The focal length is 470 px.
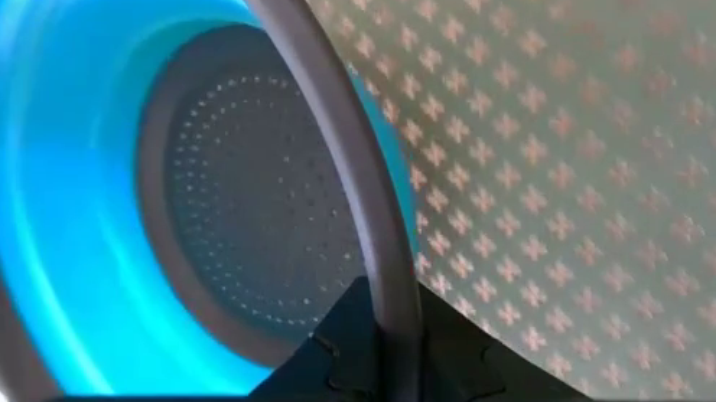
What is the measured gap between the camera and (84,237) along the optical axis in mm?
179

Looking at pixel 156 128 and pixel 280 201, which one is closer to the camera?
pixel 280 201

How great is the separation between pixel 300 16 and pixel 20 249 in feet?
0.512

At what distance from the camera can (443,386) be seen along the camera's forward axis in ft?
0.219

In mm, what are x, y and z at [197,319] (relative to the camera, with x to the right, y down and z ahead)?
(-64, 47, 181)

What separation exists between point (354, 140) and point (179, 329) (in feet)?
0.455

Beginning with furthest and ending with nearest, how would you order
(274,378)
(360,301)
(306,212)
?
1. (306,212)
2. (360,301)
3. (274,378)

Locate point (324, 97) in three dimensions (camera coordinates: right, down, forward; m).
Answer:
(-0.005, -0.016, 0.076)

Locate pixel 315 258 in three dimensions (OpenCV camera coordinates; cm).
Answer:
(-1.4, 1.9, 15.1)

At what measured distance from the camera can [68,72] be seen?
160 mm

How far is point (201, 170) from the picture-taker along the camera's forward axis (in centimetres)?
17.0

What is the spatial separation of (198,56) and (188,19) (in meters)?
0.013

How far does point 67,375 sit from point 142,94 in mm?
108

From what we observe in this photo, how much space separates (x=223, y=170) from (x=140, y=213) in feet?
0.160

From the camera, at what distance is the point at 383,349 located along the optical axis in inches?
3.06

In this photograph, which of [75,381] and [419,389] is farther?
[75,381]

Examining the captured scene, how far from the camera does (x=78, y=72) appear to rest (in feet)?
0.530

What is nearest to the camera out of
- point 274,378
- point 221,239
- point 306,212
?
point 274,378

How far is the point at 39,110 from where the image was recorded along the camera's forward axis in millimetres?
164

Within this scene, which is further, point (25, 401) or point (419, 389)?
point (25, 401)

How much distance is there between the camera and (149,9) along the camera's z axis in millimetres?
146

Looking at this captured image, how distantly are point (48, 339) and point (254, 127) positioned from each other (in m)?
0.112

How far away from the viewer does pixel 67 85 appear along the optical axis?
0.163m
